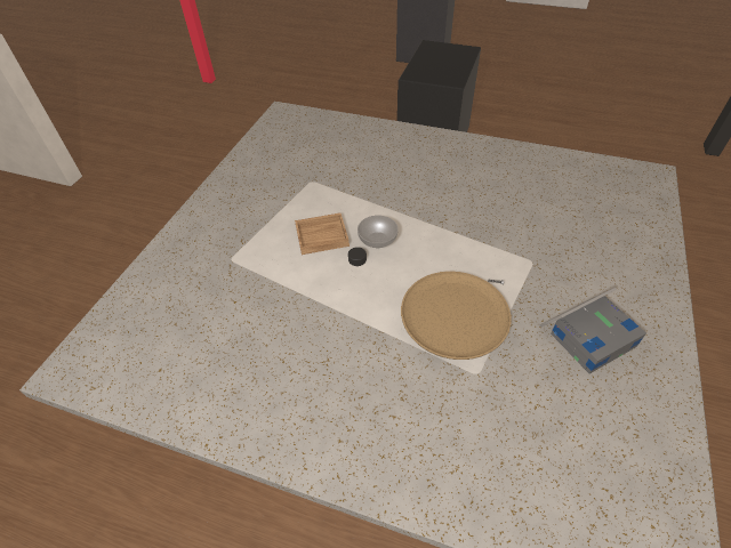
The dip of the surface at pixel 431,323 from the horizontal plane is 0°.
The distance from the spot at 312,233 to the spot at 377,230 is 15 cm.
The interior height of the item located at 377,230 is 3 cm.
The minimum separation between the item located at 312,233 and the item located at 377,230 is 2 cm.
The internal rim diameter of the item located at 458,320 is 20 cm.
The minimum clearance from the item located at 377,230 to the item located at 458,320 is 11 cm.
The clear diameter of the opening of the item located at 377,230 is 8 cm.
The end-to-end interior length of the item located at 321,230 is 10 cm.
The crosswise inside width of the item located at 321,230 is 8 cm.
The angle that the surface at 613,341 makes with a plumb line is 89°.
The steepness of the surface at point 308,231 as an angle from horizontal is 1°.
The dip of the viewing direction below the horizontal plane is 49°.
